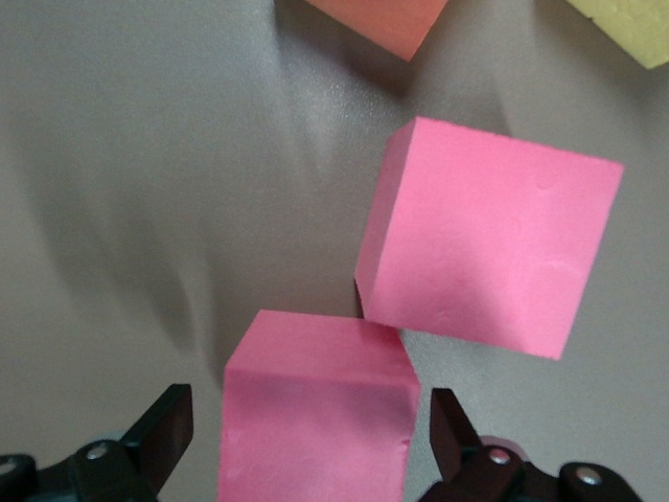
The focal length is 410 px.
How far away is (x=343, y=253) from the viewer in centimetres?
17.5

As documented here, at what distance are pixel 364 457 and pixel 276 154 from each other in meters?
0.118

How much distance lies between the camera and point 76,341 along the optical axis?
0.179m

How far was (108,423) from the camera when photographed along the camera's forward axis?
0.610 feet

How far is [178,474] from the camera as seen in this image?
0.627 ft

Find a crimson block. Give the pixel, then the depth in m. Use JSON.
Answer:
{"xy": [314, 408], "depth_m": 0.123}

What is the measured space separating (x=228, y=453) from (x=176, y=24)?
0.159 metres

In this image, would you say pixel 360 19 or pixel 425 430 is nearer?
pixel 360 19

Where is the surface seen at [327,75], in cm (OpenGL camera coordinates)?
(-0.4, 7.2, -16.3)

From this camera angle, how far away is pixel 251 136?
6.54 inches

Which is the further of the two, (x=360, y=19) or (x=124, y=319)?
(x=124, y=319)

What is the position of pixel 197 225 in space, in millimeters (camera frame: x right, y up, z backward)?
(-60, 13, -172)

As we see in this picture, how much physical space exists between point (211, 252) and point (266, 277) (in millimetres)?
26

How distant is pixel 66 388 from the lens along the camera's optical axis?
182 mm

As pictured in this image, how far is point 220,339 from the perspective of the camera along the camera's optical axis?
18.0 centimetres

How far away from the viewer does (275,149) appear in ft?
0.548

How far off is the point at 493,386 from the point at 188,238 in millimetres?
152

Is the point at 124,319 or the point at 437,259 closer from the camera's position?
the point at 437,259
